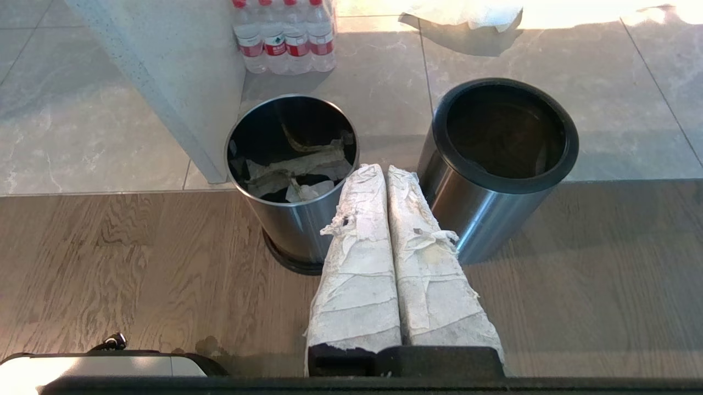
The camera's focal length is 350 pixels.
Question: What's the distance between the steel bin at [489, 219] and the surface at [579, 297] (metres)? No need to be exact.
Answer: about 0.33 m

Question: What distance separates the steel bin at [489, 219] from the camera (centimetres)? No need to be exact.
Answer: about 57 cm

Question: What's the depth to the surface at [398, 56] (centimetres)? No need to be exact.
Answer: about 103 cm

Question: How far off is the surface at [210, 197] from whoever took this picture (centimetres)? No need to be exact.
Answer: about 83 cm

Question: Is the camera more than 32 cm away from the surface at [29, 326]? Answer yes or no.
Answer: yes

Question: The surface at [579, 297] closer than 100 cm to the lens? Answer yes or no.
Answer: yes

